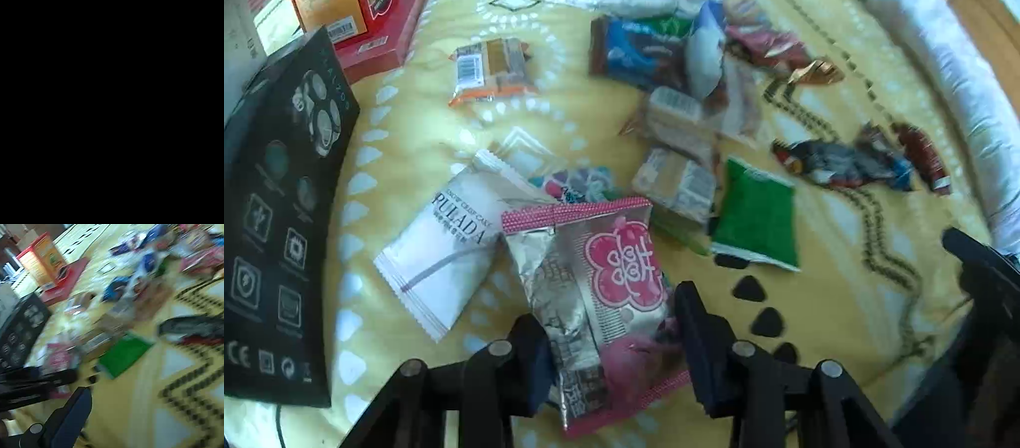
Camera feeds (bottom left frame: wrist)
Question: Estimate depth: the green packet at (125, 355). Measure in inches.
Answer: approx. 8.6 inches

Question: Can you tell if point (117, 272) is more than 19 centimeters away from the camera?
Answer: yes

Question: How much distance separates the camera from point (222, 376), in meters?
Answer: approx. 0.139 meters

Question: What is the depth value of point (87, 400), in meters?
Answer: approx. 0.110 meters

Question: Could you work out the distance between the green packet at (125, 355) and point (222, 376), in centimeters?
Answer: approx. 11.4 centimeters

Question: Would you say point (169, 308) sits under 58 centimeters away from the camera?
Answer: yes

